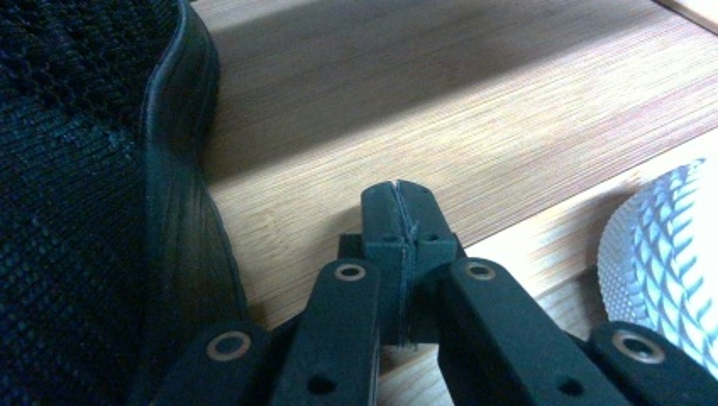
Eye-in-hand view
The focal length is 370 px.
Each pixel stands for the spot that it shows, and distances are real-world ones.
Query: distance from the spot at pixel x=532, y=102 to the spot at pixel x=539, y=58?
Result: distance from the spot at pixel x=532, y=102 to the spot at pixel x=539, y=58 is roughly 2.8 cm
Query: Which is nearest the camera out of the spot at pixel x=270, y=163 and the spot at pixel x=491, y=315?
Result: Looking at the spot at pixel x=270, y=163 and the spot at pixel x=491, y=315, the camera sits closer to the spot at pixel x=491, y=315.
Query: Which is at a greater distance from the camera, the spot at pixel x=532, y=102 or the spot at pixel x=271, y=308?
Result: Of the spot at pixel x=532, y=102 and the spot at pixel x=271, y=308, the one sitting further away is the spot at pixel x=532, y=102.
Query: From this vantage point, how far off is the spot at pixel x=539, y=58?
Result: The distance from the camera to the spot at pixel x=539, y=58 is 15.5 cm.
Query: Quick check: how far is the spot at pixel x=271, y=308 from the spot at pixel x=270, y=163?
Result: The vector from the spot at pixel x=271, y=308 to the spot at pixel x=270, y=163 has a length of 5.4 cm.
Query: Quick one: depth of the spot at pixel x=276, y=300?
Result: Seen from the camera, the spot at pixel x=276, y=300 lies at a depth of 10.7 cm.
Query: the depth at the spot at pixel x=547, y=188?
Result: The depth at the spot at pixel x=547, y=188 is 12.1 cm.
